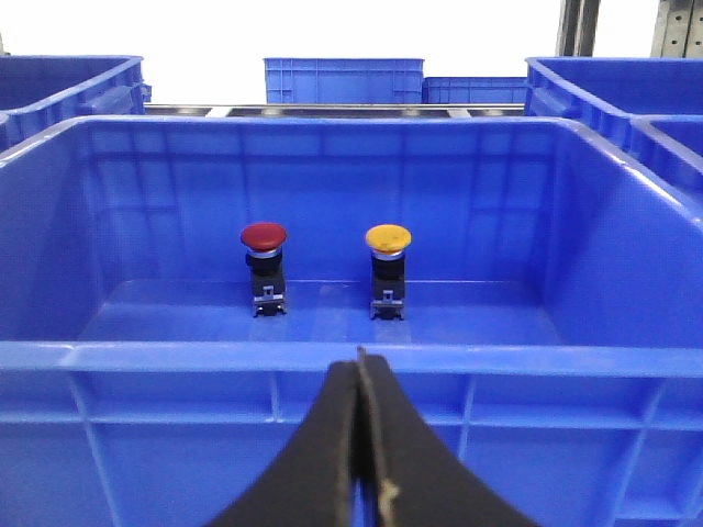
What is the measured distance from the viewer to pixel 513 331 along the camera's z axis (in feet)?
1.529

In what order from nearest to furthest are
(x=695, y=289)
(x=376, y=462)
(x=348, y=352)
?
(x=376, y=462), (x=348, y=352), (x=695, y=289)

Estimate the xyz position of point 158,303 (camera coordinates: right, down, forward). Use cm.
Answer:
(-17.4, 4.9, 49.9)

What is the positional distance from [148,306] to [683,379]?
42.6cm

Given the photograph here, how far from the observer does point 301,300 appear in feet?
1.657

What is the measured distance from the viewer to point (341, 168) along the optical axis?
476 millimetres

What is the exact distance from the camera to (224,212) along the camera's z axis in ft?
1.626

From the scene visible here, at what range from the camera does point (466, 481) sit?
0.070m

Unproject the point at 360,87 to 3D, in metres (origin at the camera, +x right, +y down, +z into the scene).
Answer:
(0.034, -0.446, 1.478)

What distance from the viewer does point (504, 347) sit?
189 millimetres

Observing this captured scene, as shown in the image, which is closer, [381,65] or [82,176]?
[82,176]

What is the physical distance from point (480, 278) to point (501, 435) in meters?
0.336

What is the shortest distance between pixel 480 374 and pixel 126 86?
0.655 metres

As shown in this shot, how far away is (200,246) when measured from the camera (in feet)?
1.680

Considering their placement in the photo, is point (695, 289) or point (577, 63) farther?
point (577, 63)

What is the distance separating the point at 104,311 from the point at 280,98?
43.74 inches

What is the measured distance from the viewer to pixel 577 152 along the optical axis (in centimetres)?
42.5
